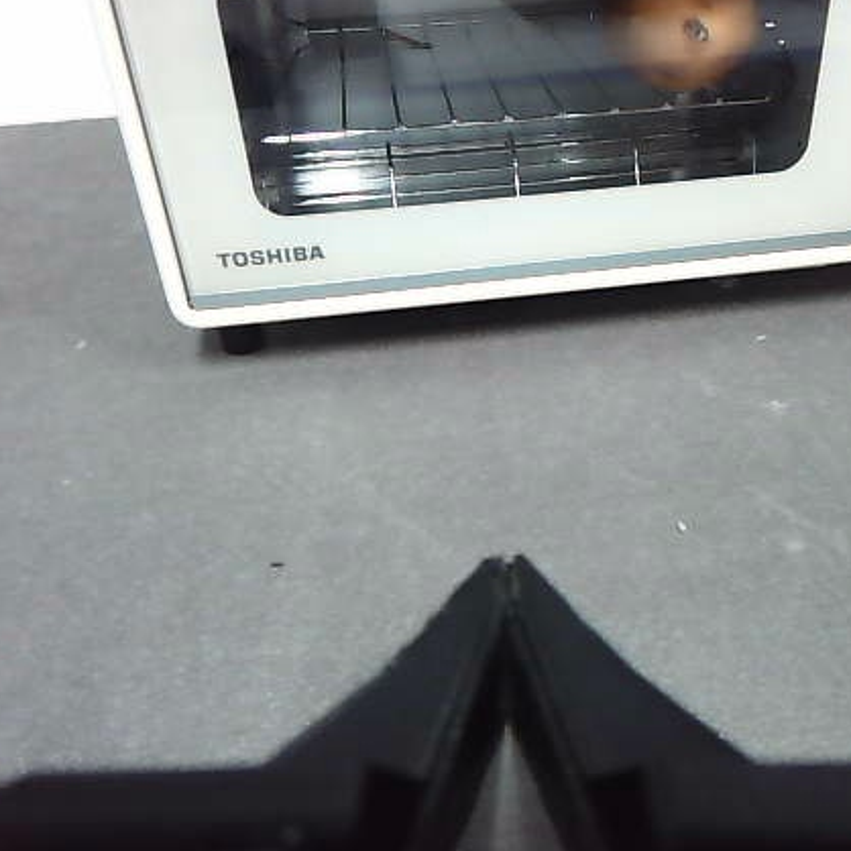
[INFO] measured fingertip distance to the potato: 29 centimetres
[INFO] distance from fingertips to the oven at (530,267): 28 centimetres
